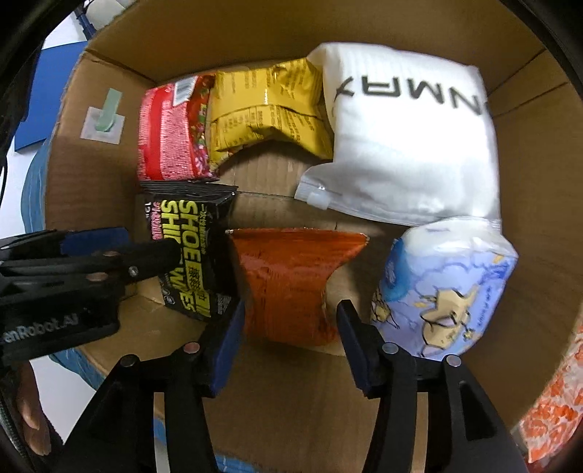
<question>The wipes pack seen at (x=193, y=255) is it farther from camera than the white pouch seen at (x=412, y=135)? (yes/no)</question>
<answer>Yes</answer>
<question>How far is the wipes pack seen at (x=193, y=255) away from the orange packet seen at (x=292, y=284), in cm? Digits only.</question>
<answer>8</answer>
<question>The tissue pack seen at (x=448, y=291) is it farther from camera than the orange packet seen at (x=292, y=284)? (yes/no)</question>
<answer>No</answer>
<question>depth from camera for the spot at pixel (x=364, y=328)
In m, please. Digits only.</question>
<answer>0.09</answer>
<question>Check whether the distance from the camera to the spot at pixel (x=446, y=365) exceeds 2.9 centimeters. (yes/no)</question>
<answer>Yes</answer>
